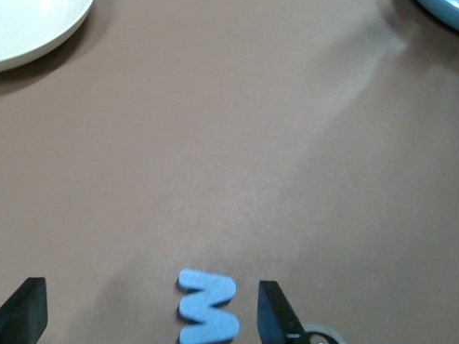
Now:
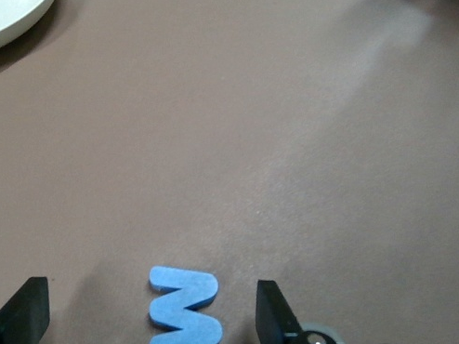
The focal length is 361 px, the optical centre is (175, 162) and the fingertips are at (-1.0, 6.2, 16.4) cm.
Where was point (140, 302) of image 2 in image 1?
[169, 299]
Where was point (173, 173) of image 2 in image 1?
[195, 186]
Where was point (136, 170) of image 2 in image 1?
[162, 182]
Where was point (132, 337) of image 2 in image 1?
[163, 329]
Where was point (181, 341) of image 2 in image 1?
[206, 333]
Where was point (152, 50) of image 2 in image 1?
[176, 70]
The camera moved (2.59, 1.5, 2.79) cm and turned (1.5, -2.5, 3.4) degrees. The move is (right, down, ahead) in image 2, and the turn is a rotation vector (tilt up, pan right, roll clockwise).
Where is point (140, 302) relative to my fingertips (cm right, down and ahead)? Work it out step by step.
Same point in image 1: (169, 299)
Lens distortion: small
Corrected for the turn = (169, 299) rotated by (-1.5, 2.5, -3.4) degrees = (193, 310)
Parallax in x = 193 − 140 = 53 px
Pixels from centre = 193 − 175 = 18 px
Depth = (focal length × move right − pixels from centre × move ahead) / parallax = (361 × 2.59 − 18 × 2.79) / 53 = (934.99 − 50.22) / 53 = 884.77 / 53 = 16.7 cm
Right of the camera = (x − centre x) × depth / focal length = (140 − 175) × 16.7 / 361 = -1.6 cm
Down from the camera = (y − centre y) × depth / focal length = (302 − 162) × 16.7 / 361 = 6.5 cm
Offset = (right, down, depth) − fingertips = (-1.6, 6.5, 16.7) − (-1.0, 6.2, 16.4) = (-0.6, 0.3, 0.3) cm
Between the fingers? yes
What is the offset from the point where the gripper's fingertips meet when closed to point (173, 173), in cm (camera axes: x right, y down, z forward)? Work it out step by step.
Same point in image 1: (195, 186)
Lens distortion: small
Corrected for the turn = (195, 186) rotated by (-1.5, 2.5, -3.4) degrees = (213, 194)
Parallax in x = 213 − 173 = 40 px
Pixels from centre = 213 − 175 = 38 px
Depth = (focal length × move right − pixels from centre × move ahead) / parallax = (361 × 2.59 − 38 × 2.79) / 40 = (934.99 − 106.02) / 40 = 828.97 / 40 = 20.7 cm
Right of the camera = (x − centre x) × depth / focal length = (173 − 175) × 20.7 / 361 = -0.1 cm
Down from the camera = (y − centre y) × depth / focal length = (173 − 162) × 20.7 / 361 = 0.6 cm
Offset = (right, down, depth) − fingertips = (-0.1, 0.6, 20.7) − (-1.0, 6.2, 16.4) = (0.9, -5.6, 4.3) cm
Between the fingers? no
